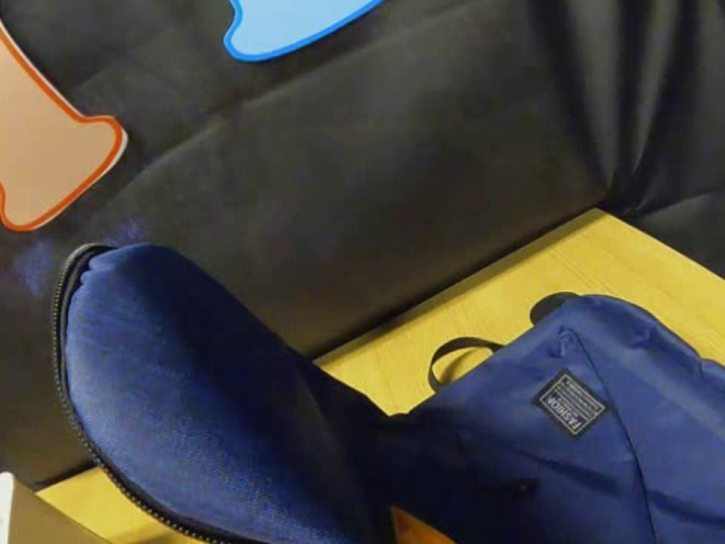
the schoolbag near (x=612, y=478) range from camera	0.215 m
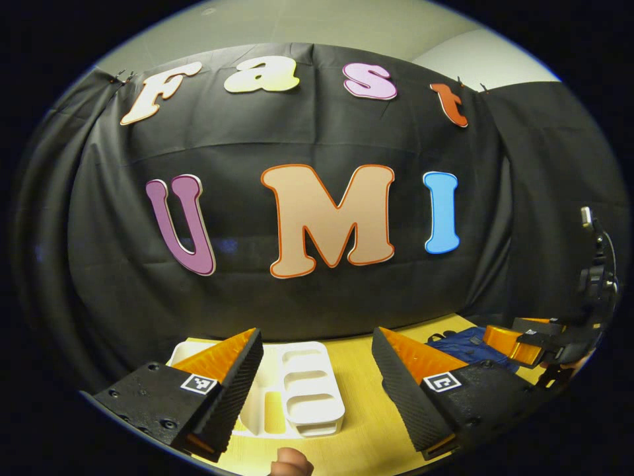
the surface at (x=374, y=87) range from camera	0.492 m
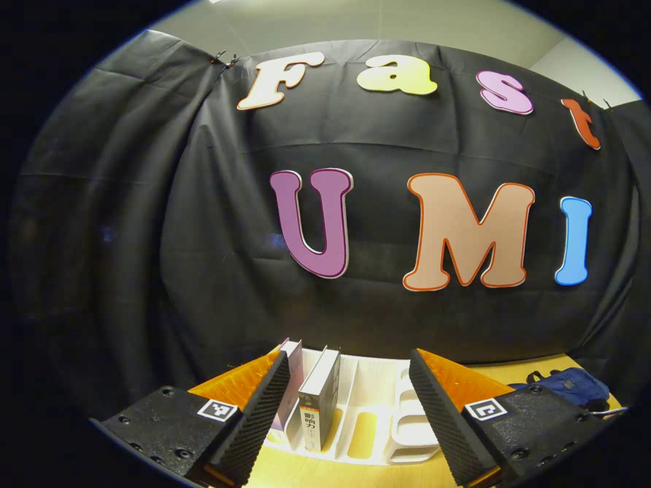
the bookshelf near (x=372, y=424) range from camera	0.341 m
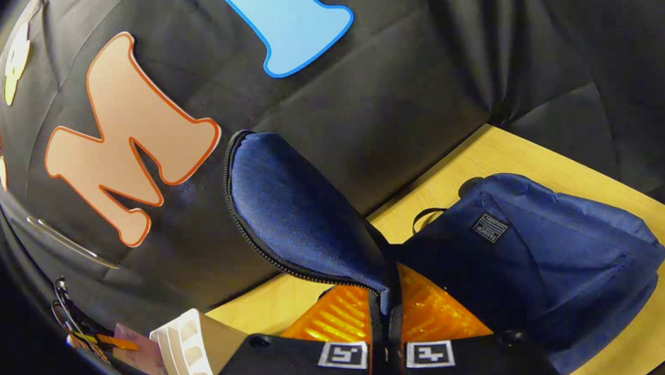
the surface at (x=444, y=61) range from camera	0.361 m
